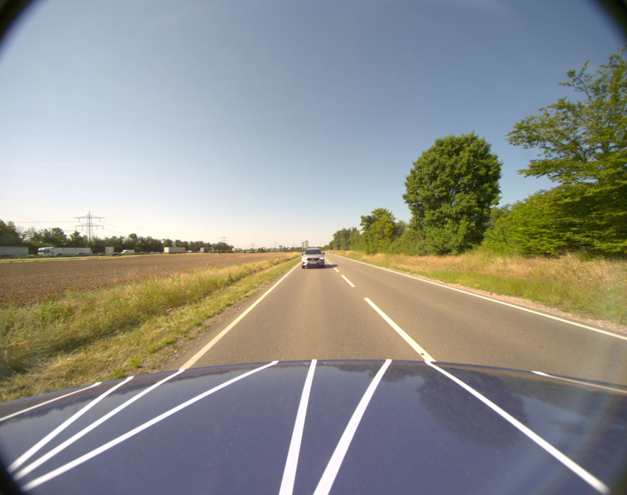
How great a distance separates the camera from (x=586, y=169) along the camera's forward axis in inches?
276

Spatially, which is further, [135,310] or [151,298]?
[151,298]

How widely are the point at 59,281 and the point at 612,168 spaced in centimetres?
2765

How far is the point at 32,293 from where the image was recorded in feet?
34.0

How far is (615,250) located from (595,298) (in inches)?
138

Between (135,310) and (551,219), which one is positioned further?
(551,219)

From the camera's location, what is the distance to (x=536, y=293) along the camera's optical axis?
6414 millimetres

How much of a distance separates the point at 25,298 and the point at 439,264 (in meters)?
21.0

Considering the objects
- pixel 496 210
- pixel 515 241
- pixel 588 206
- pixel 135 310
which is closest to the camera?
pixel 135 310

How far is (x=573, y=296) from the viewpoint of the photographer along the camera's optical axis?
5.91 metres

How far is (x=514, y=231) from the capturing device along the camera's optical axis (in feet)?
35.9

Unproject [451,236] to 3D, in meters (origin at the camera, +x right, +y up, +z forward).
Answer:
(8.96, 0.84, 14.39)

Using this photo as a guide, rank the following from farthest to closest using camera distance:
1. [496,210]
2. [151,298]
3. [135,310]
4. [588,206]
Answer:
[496,210]
[588,206]
[151,298]
[135,310]

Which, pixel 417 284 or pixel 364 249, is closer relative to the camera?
pixel 417 284

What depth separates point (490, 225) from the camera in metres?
13.6

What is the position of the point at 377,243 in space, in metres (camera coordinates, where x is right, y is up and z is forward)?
(8.84, 0.85, 30.85)

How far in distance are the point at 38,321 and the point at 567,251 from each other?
17385 mm

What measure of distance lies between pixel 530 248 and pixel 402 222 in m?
26.4

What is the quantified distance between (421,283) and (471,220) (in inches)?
294

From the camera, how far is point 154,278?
16.0 m

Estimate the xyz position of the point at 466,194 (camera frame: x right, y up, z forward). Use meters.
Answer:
(10.01, 3.63, 14.52)

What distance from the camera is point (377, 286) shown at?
9356mm

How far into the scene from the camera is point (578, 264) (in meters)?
8.05
